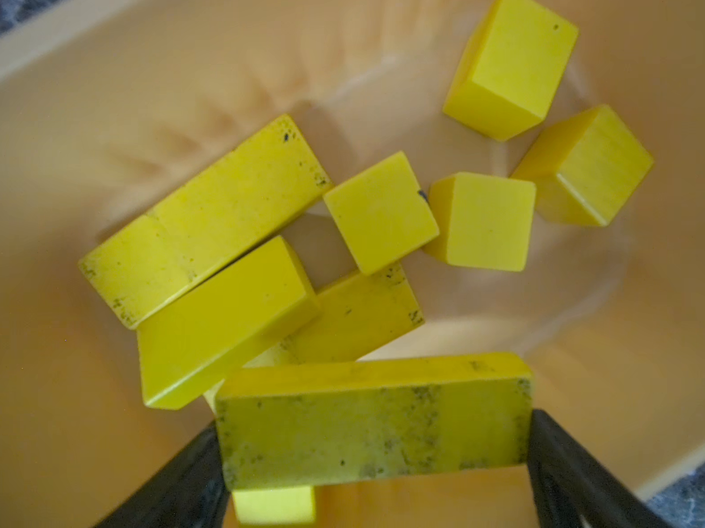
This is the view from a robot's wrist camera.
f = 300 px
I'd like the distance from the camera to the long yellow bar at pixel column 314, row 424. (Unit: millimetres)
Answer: 79
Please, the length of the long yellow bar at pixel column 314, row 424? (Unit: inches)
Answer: 3.3
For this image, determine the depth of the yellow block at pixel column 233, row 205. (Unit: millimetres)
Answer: 110
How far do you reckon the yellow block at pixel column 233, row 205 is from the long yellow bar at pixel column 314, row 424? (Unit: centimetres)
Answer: 7.6
